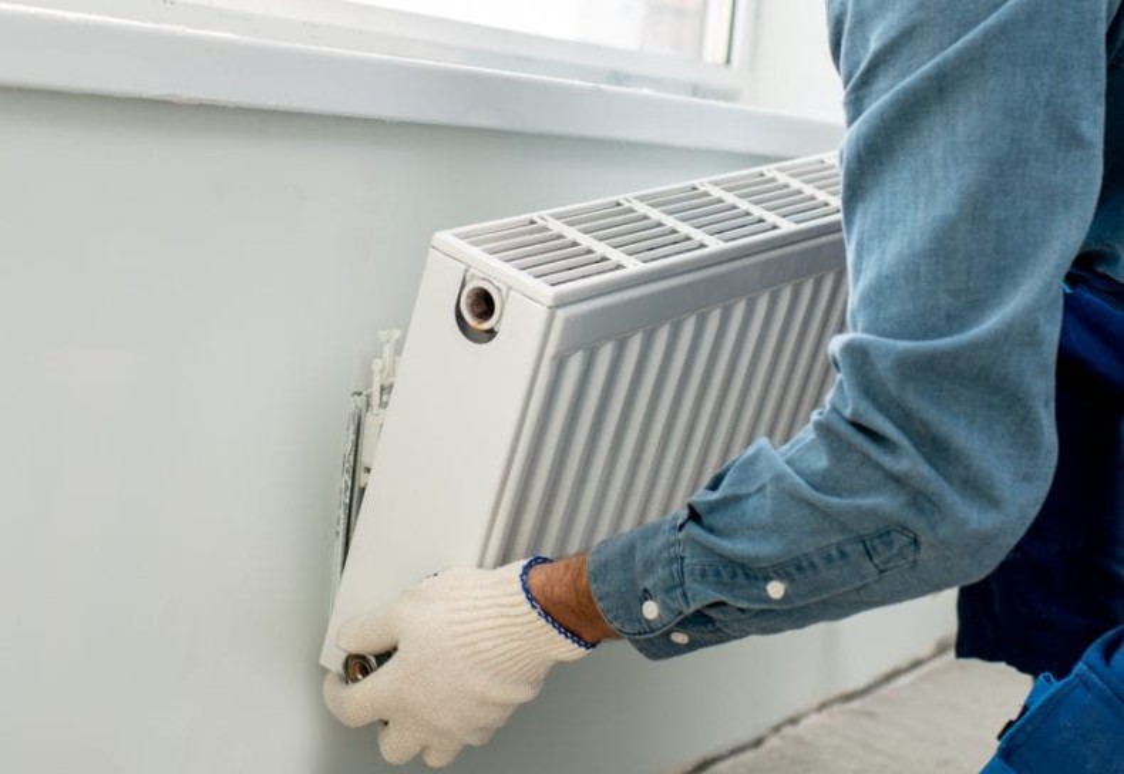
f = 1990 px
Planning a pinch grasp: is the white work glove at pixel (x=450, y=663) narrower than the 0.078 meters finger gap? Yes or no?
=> no
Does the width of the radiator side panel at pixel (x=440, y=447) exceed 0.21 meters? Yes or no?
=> no
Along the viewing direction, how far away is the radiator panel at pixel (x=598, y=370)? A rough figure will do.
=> It's 1.4 meters away.
